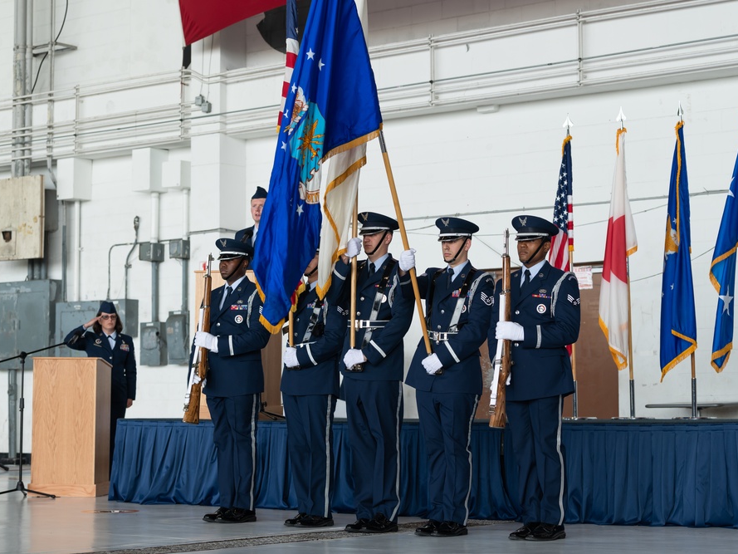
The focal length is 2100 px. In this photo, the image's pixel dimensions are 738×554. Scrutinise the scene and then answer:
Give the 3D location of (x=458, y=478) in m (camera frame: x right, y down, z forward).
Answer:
(0.47, 1.06, 11.07)

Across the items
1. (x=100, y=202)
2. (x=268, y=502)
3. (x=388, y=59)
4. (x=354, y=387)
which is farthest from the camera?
(x=100, y=202)

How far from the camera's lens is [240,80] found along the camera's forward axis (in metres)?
23.5

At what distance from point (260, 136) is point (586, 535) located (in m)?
13.0

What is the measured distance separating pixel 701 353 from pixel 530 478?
7773mm

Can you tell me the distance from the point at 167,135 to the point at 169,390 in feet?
9.69

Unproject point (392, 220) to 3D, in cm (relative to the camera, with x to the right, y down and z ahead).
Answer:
(13, -31, 1168)

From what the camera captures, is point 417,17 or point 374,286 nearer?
point 374,286

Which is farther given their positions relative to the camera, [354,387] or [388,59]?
[388,59]

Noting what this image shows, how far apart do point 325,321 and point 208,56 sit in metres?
12.5

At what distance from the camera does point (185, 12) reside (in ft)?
76.3

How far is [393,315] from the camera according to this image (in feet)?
37.8

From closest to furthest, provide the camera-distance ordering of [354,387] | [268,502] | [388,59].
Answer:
[354,387]
[268,502]
[388,59]

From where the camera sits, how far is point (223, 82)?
23684mm

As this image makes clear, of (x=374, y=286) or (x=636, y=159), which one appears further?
(x=636, y=159)

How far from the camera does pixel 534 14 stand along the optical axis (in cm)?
2108

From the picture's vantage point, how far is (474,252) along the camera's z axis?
69.6 feet

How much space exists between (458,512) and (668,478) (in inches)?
65.6

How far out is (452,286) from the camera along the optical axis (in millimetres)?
11345

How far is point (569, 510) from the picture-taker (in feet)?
41.2

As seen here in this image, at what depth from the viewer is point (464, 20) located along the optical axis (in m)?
21.8

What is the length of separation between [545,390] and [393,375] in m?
1.03

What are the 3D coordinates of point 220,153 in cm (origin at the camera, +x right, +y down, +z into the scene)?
(-165, -137, 2333)
